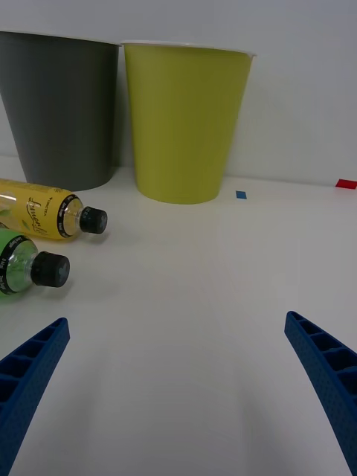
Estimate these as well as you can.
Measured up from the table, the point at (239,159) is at 3.8 cm.
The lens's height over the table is 20.6 cm.
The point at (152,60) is 20.8 cm above the table.
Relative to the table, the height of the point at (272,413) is 0.0 cm.
